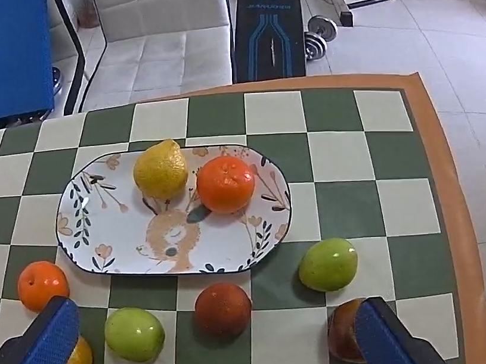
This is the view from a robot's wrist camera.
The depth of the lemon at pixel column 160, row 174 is 38.7 centimeters.
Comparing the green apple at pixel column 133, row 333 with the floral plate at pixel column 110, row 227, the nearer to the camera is the green apple.
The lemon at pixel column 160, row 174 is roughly 5.9 centimeters across.
